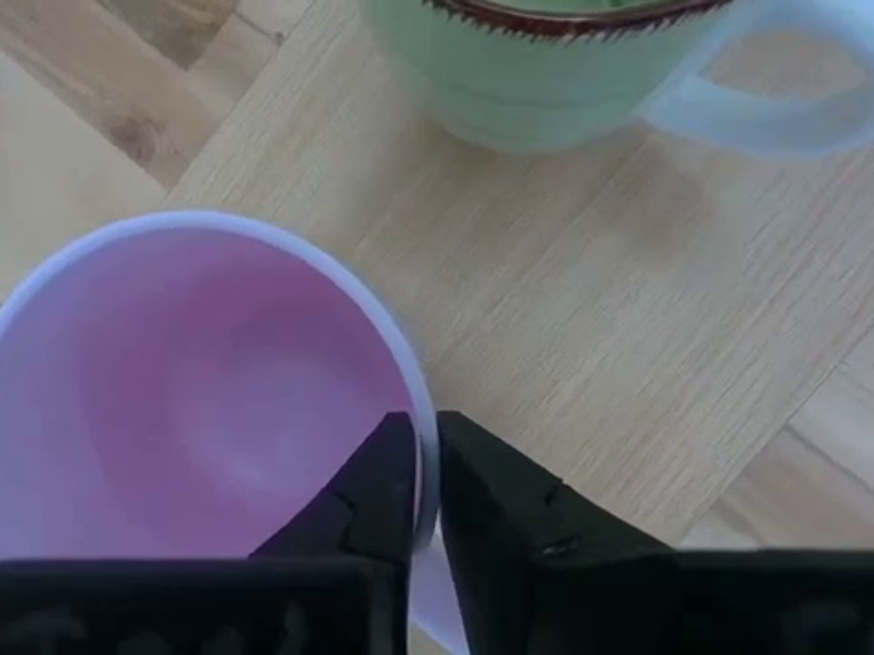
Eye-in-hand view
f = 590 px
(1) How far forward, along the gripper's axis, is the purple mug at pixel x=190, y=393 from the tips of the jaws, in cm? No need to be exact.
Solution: 4 centimetres.
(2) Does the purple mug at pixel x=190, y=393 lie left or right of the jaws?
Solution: Left.
